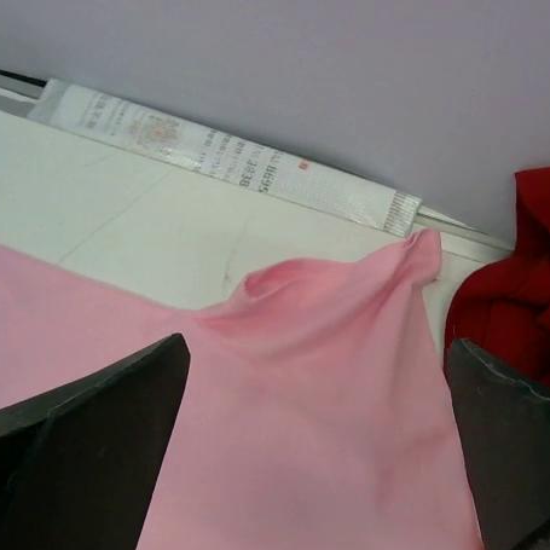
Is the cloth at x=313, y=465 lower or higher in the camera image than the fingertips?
Lower.
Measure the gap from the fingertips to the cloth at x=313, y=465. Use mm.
Approximately 145 millimeters.
